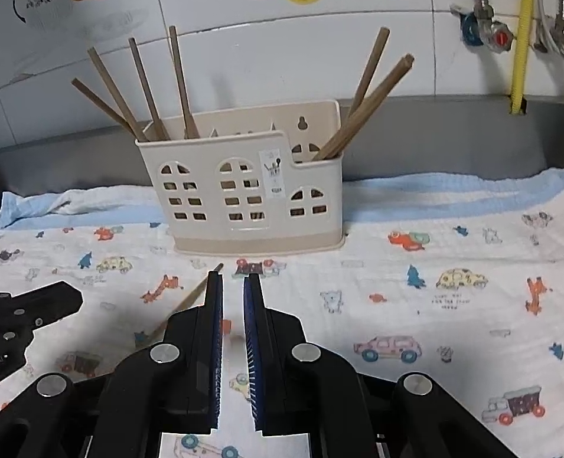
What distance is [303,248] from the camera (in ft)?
1.27

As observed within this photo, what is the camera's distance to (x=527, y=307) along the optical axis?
0.28 meters

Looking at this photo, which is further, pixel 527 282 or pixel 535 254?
pixel 535 254

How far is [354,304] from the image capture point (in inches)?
12.81

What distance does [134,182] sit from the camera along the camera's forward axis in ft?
1.61

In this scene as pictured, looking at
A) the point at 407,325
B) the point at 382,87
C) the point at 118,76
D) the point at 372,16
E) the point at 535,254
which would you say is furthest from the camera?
the point at 118,76

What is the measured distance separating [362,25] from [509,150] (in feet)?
0.87

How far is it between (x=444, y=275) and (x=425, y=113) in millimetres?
202

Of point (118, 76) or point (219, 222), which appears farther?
point (118, 76)

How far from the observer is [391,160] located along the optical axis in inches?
17.80

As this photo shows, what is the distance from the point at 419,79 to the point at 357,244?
22.2cm

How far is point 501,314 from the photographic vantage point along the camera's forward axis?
0.29 meters

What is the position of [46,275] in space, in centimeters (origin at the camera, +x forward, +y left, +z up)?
(38.8, 29.2, -6.7)

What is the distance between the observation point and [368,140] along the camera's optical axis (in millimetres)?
437

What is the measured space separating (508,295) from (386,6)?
339mm

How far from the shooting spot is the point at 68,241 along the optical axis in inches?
17.50

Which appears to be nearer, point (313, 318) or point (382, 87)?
point (382, 87)

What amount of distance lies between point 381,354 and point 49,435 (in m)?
0.27

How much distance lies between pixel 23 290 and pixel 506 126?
665 millimetres

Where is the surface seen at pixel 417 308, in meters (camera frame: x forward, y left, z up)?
(0.311, -0.124, -0.074)

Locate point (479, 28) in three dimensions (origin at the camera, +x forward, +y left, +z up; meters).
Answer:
(0.325, -0.237, 0.216)

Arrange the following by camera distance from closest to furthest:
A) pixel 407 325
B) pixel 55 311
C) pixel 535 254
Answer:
pixel 55 311
pixel 407 325
pixel 535 254

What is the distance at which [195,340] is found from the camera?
90 mm
